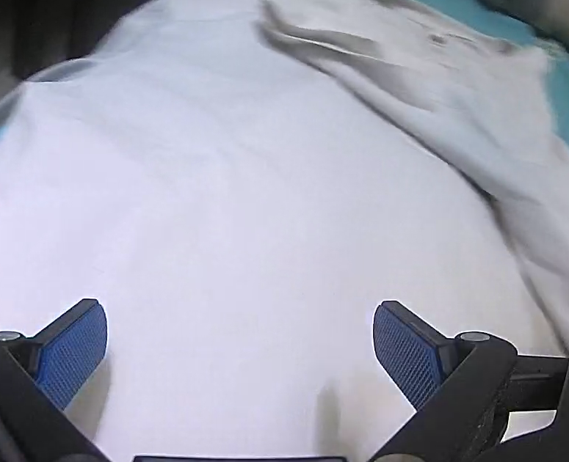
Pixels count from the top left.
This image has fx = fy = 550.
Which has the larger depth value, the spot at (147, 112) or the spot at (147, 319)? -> spot at (147, 112)
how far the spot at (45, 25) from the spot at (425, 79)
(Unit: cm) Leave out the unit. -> 68.0
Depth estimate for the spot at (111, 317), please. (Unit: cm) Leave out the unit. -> 20.8
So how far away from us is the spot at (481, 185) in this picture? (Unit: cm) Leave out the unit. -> 34.1
